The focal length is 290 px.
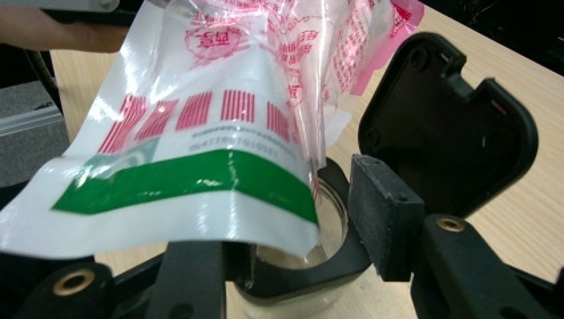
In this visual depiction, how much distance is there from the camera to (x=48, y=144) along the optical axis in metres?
1.07

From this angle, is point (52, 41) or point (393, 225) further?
point (52, 41)

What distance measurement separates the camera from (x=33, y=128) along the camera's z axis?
3.634 ft

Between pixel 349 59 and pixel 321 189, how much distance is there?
7.0 cm

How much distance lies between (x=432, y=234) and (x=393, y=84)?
9.0cm

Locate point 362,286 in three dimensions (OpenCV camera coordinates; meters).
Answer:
(0.059, 0.092, 0.209)

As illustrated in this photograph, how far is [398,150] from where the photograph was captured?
13.9 cm

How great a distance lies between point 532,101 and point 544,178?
136 mm

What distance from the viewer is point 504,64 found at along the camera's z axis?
16.41 inches

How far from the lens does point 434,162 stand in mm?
120

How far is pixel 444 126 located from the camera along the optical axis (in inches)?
4.44

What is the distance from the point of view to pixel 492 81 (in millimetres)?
94

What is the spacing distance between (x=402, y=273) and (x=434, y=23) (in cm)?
53.8

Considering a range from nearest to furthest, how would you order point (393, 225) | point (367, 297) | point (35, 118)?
1. point (393, 225)
2. point (367, 297)
3. point (35, 118)

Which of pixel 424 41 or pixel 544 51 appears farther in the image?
pixel 544 51

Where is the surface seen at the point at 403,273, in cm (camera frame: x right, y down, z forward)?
(3.1, 2.9, 7.4)

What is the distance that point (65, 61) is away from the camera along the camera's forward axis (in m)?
0.36
